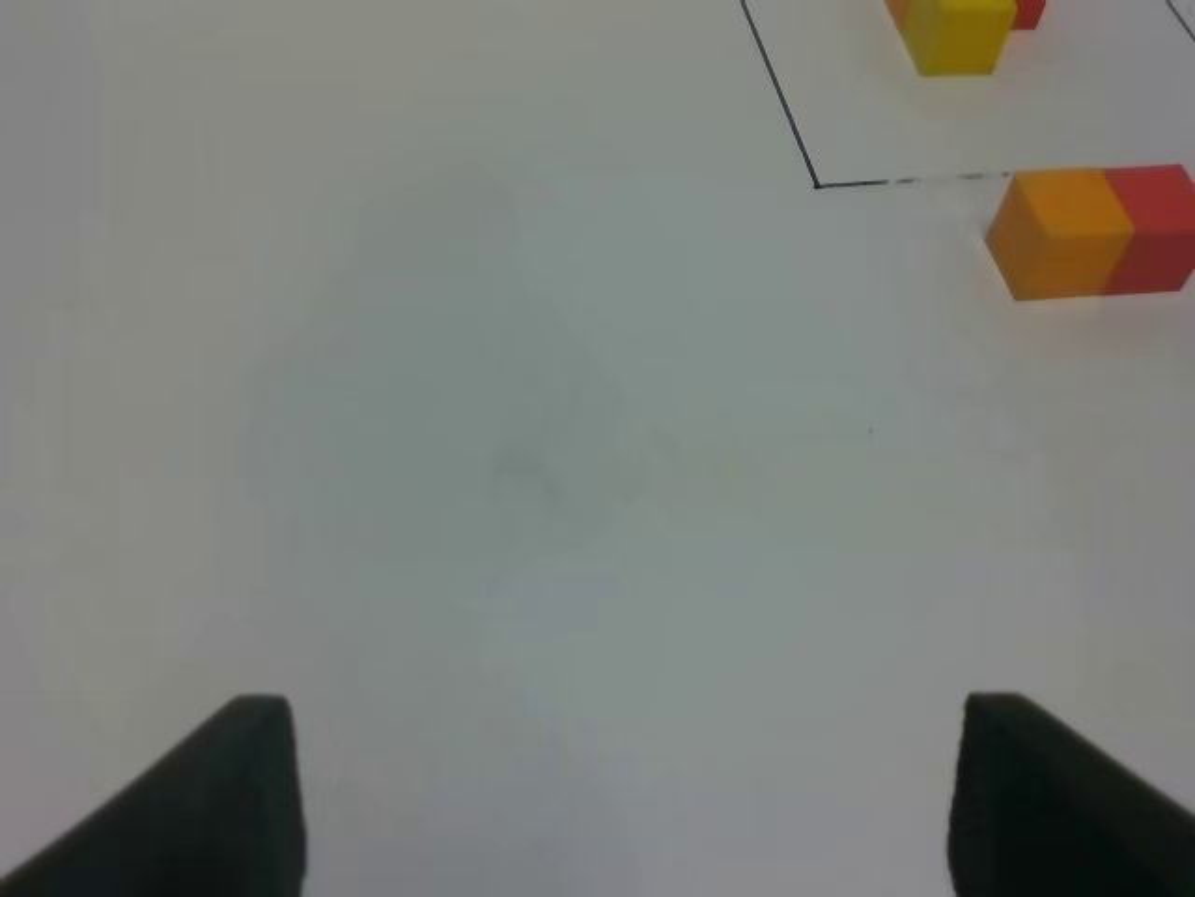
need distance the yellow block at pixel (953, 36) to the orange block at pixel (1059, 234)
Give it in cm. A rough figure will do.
16 cm.
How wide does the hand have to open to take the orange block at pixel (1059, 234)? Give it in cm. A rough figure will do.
6 cm.
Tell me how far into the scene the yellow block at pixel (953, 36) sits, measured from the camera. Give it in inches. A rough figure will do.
23 in.
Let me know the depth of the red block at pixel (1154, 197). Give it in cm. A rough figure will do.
49 cm.
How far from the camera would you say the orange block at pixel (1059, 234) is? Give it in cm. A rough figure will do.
48 cm.
